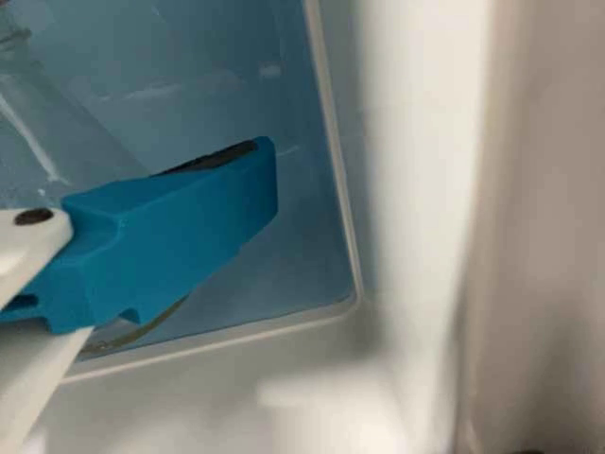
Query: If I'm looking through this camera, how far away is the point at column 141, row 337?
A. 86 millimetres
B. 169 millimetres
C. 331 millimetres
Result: B
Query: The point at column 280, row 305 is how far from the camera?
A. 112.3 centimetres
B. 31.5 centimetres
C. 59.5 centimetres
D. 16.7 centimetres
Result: D
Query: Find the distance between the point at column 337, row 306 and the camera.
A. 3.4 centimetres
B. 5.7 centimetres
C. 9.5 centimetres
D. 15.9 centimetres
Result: D
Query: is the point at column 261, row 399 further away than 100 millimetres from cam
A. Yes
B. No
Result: A
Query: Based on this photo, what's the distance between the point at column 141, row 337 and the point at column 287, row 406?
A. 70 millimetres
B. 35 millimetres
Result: A
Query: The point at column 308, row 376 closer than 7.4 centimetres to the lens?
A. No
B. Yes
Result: A
